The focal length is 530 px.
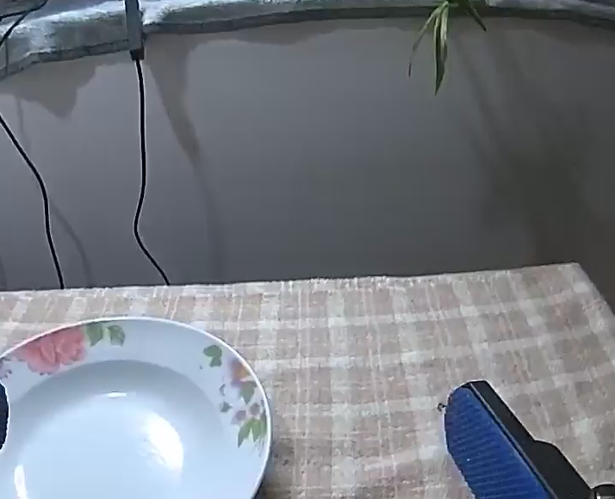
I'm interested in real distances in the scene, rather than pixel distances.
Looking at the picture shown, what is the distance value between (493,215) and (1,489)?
544 mm

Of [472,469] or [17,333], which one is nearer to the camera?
[472,469]

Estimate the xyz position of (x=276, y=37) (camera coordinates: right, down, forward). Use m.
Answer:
(-0.025, -0.197, 0.465)

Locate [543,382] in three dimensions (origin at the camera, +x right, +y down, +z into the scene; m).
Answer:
(0.150, 0.083, 0.303)

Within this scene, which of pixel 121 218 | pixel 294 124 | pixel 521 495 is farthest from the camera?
pixel 121 218

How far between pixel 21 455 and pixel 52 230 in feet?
1.209

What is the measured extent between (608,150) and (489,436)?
1.903 feet

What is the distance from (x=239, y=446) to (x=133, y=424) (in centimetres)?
7.0

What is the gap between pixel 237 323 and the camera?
36.0cm

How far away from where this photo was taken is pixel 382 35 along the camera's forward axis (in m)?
0.470

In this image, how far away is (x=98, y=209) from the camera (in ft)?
1.800

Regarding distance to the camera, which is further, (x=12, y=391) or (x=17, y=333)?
(x=17, y=333)

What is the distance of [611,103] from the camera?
51.9 centimetres

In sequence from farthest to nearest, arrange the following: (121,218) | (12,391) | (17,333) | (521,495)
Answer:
1. (121,218)
2. (17,333)
3. (12,391)
4. (521,495)

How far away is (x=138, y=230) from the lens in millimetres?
565

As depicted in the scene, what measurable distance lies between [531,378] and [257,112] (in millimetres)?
349

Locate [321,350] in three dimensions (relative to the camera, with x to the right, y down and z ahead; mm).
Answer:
(10, 64, 336)

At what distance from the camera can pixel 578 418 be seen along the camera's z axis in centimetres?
27.6

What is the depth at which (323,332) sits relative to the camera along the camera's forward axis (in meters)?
0.351

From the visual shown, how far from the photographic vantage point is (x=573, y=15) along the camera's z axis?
1.527ft

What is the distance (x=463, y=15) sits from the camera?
1.521 feet

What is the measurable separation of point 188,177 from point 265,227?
100 mm

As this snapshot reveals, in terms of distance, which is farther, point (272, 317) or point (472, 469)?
point (272, 317)
